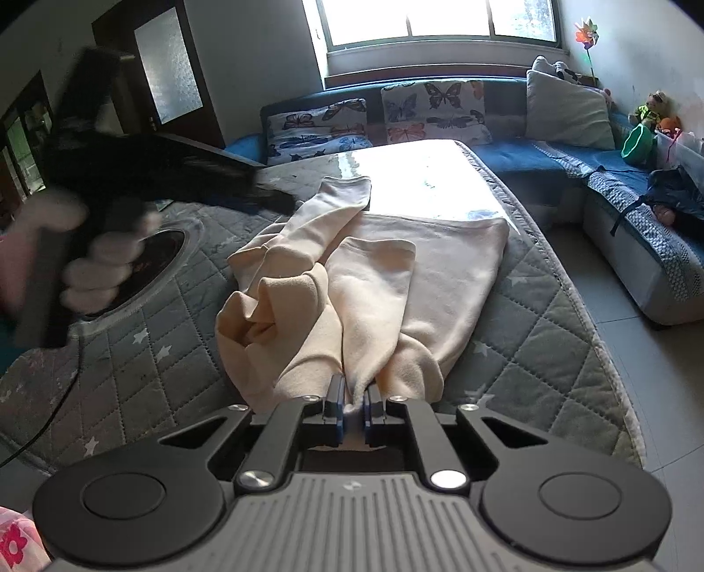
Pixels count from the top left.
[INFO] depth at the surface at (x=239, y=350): 193 mm.
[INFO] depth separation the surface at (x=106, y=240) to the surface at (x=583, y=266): 1037 mm.
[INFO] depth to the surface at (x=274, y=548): 39 mm.
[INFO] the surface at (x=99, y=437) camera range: 217 mm.
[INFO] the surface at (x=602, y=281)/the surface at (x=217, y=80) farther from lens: The surface at (x=217, y=80).
